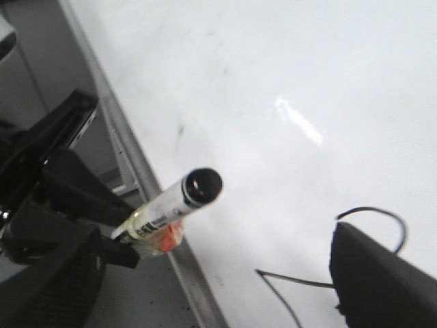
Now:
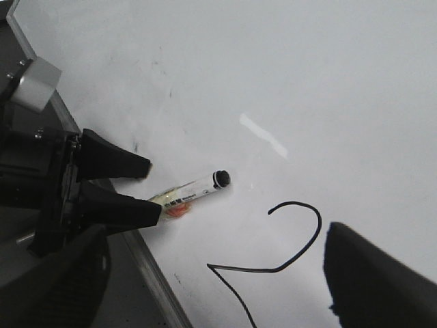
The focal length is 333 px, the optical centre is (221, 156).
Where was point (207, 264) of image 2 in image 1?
[257, 270]
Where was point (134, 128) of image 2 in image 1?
[180, 107]
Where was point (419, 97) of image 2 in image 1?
out of view
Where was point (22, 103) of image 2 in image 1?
moved
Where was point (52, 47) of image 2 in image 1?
[97, 15]
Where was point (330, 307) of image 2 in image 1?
on the gripper
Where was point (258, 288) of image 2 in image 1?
[317, 307]
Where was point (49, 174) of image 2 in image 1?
moved
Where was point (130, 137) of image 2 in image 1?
[175, 116]
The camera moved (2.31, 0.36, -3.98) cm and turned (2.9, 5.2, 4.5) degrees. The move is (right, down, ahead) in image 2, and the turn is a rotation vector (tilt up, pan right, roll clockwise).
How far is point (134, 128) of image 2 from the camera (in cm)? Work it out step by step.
Match in image 1: (180, 107)
Lens distortion: small
Without the rotation = (180, 107) rotated by (-2.9, -5.2, -4.5) degrees = (146, 128)
Shift in x = 146 - 134 = 12 px
Pixels from centre = 146 - 221 = -75 px
Depth = (focal length * move right - pixels from centre * move ahead) / shift = (333 * 2.31 - (-75) * (-3.98)) / 12 = (769.23 - 298.5) / 12 = 470.73 / 12 = 39.2 cm
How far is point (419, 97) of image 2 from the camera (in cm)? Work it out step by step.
Match in image 1: out of view, so can't triangulate
Depth: about 22.2 cm
